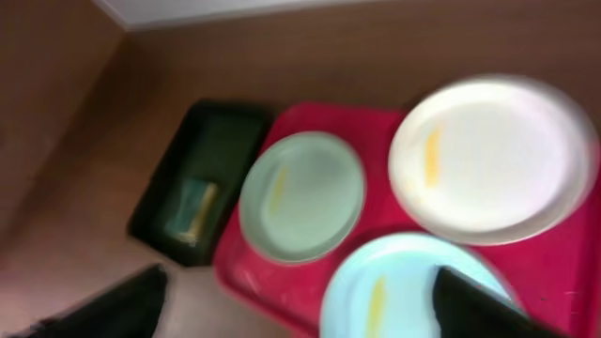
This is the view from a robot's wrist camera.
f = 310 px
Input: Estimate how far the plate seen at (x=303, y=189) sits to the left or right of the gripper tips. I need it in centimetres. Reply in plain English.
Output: The side-to-side move that centers the gripper on the plate seen at (x=303, y=189) is 0.6 cm right.
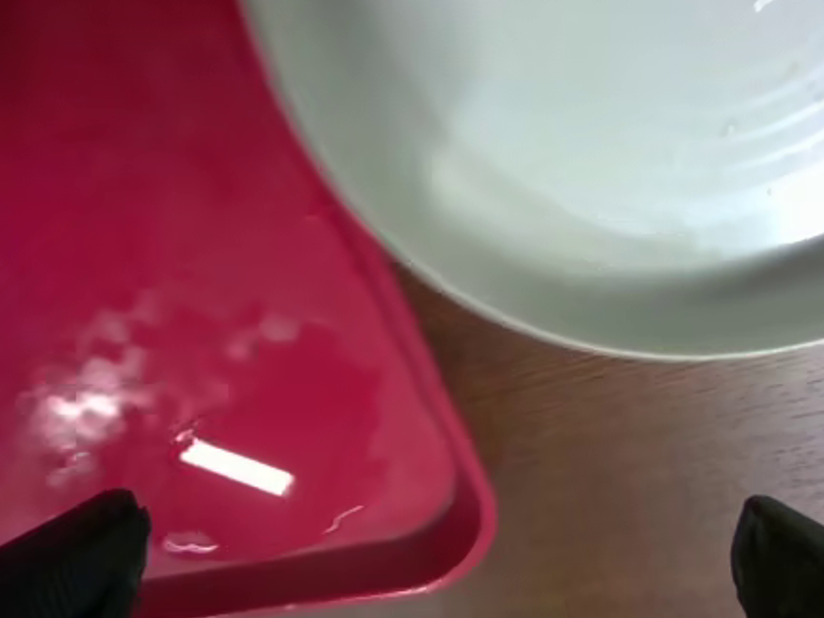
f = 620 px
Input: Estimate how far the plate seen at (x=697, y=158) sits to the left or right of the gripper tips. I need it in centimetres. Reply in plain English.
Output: The side-to-side move that centers the gripper on the plate seen at (x=697, y=158) is 6.5 cm right.
